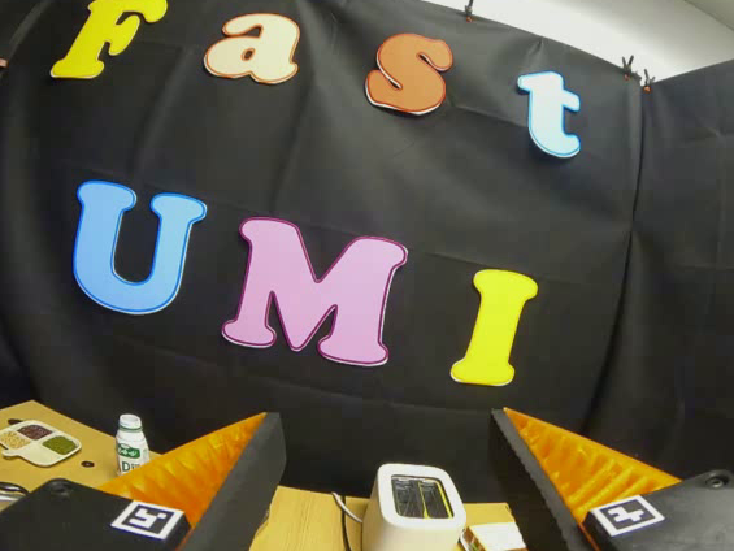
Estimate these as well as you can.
Query: What's the z-distance of point (437, 332) from the camera?
A. 97.4 centimetres
B. 138.7 centimetres
Result: A
Query: What distance is point (289, 138) from the camera at?
A. 53.7 centimetres
B. 172.3 centimetres
C. 96.2 centimetres
Result: C
Query: Depth of point (199, 259) from the viewer?
A. 91.4 centimetres
B. 302.2 centimetres
C. 50.3 centimetres
D. 166.2 centimetres
Result: A
Query: Pick the farther one: point (385, 526) or point (318, 60).
A. point (385, 526)
B. point (318, 60)
Result: B
Query: Is point (417, 241) less than 240 centimetres from the camera?
A. Yes
B. No
Result: A
Query: Estimate the distance from the camera to point (565, 218).
A. 101.3 centimetres
B. 53.1 centimetres
C. 27.9 centimetres
Result: A
